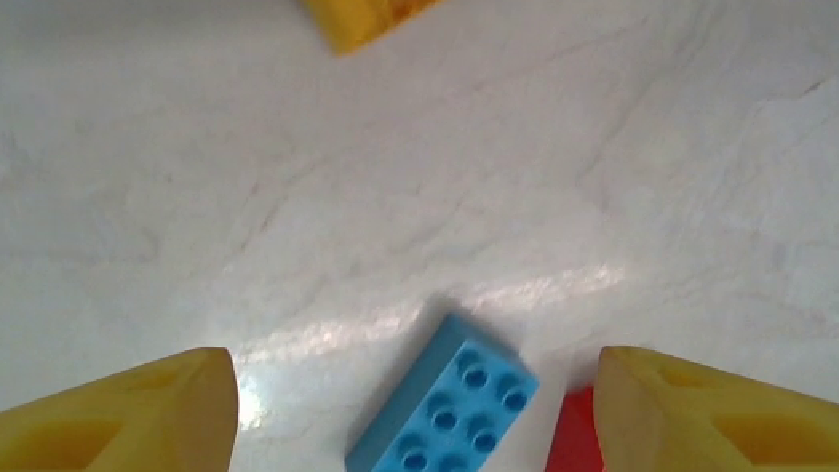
Question: If the gripper moves 4 centimetres forward, will its fingertips undershoot the blue lego at pixel column 440, row 439? Return JSON.
Answer: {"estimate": true}

Question: Down or up — which way should the gripper shift in the frame to retreat from the blue lego at pixel column 440, row 439? Return JSON.
Answer: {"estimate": "up"}

